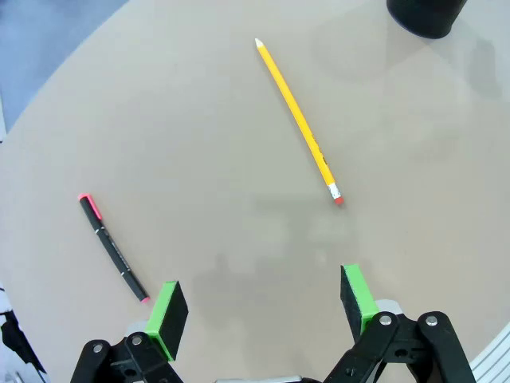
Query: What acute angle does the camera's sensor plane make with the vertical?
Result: About 78 deg
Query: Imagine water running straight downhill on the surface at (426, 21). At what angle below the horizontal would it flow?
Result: About 89 deg
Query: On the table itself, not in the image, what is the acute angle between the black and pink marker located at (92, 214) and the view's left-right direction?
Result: About 52 deg
